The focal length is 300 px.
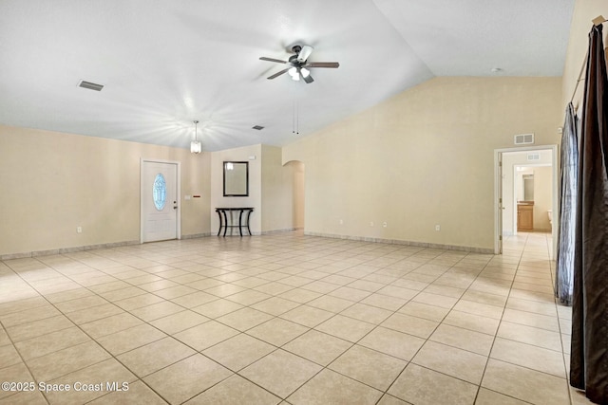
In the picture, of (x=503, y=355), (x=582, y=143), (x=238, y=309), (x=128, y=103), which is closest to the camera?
(x=582, y=143)

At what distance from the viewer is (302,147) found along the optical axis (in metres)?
9.30

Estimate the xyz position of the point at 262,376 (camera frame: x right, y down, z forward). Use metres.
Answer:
(-0.27, 1.15, 2.01)

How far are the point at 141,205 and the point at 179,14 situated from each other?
17.3 feet

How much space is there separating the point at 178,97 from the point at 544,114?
672cm

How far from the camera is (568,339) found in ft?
8.23

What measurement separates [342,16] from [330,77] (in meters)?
1.64

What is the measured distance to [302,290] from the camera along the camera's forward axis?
3.83 m

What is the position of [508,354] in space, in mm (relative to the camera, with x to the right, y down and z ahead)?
(1545, 1147, 2287)

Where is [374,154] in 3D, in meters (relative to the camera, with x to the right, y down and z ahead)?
(1.81, -1.24, 7.73)

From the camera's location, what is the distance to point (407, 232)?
7211mm

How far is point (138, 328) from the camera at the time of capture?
2744 millimetres

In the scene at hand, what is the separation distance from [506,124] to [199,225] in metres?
8.00

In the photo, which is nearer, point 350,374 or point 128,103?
point 350,374

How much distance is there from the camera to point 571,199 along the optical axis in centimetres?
313

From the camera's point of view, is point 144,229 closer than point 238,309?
No

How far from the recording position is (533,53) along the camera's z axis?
4.57 metres

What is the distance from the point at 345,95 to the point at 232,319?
18.0ft

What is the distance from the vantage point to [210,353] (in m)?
2.31

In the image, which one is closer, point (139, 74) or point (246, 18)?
point (246, 18)

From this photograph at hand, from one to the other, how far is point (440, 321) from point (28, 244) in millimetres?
7392

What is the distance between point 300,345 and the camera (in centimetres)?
242

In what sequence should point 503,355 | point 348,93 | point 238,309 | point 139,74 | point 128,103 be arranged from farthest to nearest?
point 348,93, point 128,103, point 139,74, point 238,309, point 503,355
